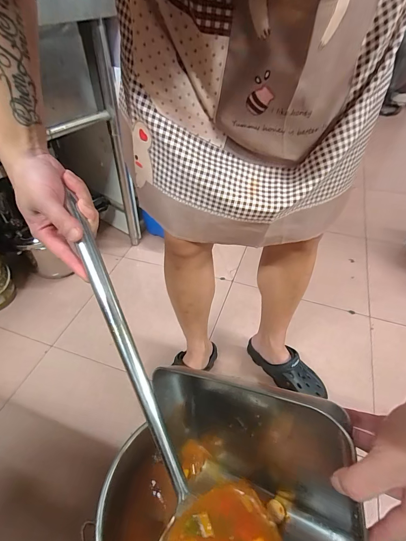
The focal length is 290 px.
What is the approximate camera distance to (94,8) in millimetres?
777

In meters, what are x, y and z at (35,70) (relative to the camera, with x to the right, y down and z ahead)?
(-0.191, -0.222, 0.343)

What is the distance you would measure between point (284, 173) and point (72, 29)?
75.7 cm

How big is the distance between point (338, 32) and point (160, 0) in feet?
0.694

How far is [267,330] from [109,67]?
894mm

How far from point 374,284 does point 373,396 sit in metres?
0.507

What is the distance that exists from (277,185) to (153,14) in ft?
0.881

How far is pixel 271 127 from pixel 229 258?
2.548ft

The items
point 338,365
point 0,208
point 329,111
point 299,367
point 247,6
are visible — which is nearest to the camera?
point 247,6

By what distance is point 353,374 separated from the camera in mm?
889

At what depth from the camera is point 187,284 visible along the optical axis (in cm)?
62.8

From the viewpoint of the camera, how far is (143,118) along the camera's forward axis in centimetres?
43.7

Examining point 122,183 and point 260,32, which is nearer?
point 260,32

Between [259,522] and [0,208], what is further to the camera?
[0,208]

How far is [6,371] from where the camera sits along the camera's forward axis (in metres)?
0.864

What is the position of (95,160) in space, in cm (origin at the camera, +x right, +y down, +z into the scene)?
(-43.9, -42.9, 119.7)

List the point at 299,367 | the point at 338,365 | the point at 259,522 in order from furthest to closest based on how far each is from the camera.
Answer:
the point at 338,365 → the point at 299,367 → the point at 259,522

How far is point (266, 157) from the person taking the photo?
0.479 metres

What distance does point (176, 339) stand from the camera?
1029 millimetres

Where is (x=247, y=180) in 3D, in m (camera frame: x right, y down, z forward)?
(0.066, -0.136, 0.481)

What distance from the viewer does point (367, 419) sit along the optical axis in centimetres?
25.9

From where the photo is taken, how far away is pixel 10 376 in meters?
0.851

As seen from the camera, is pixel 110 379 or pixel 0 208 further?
pixel 0 208
